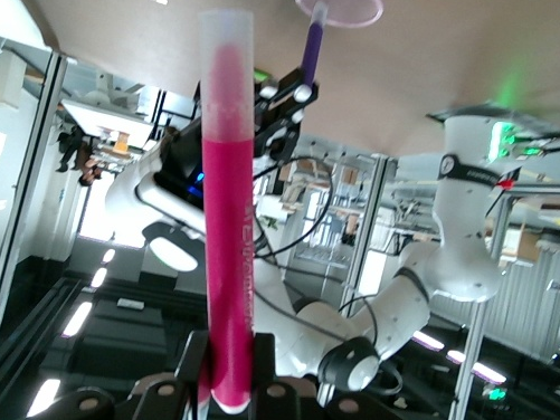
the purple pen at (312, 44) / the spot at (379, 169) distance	131 centimeters
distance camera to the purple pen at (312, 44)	46 centimeters
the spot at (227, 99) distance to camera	12 centimeters
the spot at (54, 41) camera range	113 centimeters
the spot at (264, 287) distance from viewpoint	69 centimeters
